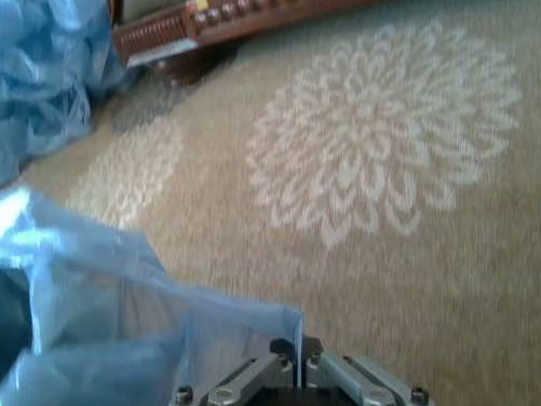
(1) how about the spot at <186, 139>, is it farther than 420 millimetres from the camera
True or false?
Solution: true
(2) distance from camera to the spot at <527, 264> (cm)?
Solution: 36.6 centimetres
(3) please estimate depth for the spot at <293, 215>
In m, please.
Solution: 0.539 metres
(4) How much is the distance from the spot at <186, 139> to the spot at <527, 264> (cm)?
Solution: 65.7 centimetres
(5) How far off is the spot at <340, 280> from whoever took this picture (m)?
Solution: 0.440 metres
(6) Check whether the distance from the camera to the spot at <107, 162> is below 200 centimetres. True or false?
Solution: true
